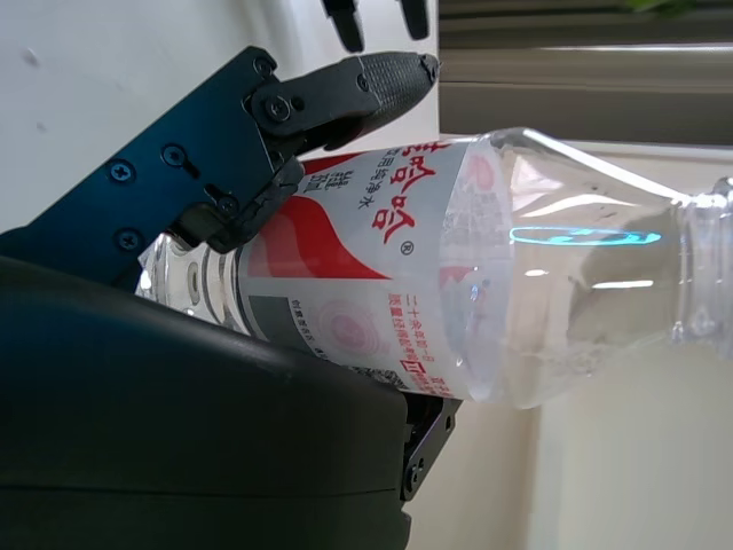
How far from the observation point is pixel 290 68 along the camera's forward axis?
1.262 ft

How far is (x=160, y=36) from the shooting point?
255 millimetres

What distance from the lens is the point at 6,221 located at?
0.200 metres

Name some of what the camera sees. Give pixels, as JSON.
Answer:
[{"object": "label", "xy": [389, 287]}]

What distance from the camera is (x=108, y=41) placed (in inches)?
8.94
